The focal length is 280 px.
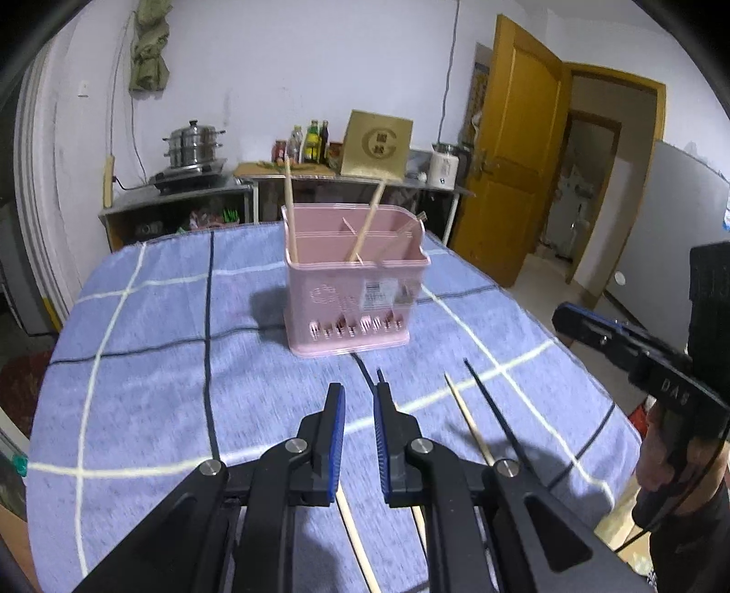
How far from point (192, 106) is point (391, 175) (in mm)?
1166

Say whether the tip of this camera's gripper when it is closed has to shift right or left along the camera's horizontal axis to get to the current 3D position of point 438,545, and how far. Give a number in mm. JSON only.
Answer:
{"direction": "right", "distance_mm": 17}

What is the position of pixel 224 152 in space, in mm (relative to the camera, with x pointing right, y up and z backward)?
(-756, 914, -1203)

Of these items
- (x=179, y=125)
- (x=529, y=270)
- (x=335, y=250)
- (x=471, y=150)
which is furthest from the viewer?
(x=529, y=270)

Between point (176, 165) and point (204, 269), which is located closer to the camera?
point (204, 269)

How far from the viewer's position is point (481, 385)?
299mm

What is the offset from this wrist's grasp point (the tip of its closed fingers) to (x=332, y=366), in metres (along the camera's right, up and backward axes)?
(-0.031, -0.015, -0.165)

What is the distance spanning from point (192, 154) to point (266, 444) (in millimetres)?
1278

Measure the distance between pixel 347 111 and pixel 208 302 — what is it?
4.858 ft

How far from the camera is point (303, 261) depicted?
0.923 ft

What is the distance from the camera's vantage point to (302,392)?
0.263 metres

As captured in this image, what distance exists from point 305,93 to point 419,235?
145.9 centimetres

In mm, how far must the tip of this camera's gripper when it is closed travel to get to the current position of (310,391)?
149

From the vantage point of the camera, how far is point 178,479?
0.166 metres

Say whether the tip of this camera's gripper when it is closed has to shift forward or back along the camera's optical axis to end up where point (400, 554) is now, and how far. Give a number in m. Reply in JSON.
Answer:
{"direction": "forward", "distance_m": 0.022}

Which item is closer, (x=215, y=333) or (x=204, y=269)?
(x=215, y=333)

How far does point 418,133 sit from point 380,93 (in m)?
0.360

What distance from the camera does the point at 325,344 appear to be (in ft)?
1.009

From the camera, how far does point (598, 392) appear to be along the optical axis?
0.299m

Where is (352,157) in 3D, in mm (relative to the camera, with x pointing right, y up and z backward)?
(-42, 711, -1088)

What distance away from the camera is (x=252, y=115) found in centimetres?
112.7

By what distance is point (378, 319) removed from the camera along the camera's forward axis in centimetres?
30.9

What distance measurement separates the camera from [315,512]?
0.174m

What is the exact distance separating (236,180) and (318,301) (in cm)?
104.2

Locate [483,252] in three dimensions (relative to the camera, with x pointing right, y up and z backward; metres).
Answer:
(0.819, 0.449, -1.727)

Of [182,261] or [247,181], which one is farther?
[247,181]

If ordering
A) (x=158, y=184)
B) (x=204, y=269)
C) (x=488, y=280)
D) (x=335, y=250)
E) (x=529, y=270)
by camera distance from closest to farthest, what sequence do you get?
(x=335, y=250) < (x=204, y=269) < (x=488, y=280) < (x=158, y=184) < (x=529, y=270)
